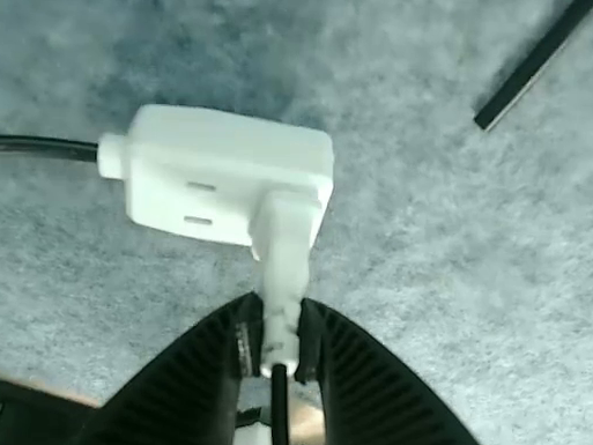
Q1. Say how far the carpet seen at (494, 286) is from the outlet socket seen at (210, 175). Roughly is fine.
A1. 10 centimetres

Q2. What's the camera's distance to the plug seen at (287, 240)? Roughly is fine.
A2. 12 centimetres

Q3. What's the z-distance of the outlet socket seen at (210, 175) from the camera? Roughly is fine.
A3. 12 centimetres

